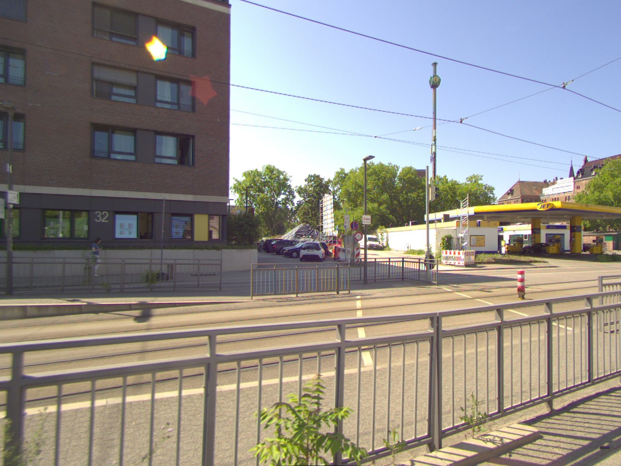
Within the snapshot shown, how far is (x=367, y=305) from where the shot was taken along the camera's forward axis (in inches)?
372

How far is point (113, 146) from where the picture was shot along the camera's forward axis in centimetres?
2027

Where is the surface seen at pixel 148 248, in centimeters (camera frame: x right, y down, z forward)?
(-803, 76, 1923)

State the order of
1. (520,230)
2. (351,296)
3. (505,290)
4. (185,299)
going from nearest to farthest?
(185,299)
(351,296)
(505,290)
(520,230)

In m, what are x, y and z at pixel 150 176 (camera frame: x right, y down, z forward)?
(-8.38, -2.84, 20.36)

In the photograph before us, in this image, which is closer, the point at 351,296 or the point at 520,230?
the point at 351,296

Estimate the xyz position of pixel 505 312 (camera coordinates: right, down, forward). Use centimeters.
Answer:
(436, 171, 839)

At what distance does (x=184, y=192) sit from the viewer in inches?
828

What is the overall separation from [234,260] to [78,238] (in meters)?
7.54

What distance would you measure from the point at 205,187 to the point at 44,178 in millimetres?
7365

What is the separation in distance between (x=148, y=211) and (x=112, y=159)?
19.6 ft

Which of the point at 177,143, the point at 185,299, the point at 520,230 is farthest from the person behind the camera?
the point at 520,230

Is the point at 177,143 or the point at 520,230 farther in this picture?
the point at 520,230

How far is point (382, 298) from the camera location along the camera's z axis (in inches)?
406

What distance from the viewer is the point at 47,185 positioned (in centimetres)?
1842

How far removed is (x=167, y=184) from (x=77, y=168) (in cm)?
414

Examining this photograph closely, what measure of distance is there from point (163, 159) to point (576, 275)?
2145 cm

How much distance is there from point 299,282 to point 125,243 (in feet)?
35.3

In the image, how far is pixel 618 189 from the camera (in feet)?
239

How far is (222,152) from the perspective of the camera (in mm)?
22054

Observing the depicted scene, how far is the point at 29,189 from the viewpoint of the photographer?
1812 centimetres

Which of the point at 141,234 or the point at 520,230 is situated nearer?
the point at 141,234

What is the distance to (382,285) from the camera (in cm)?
1320
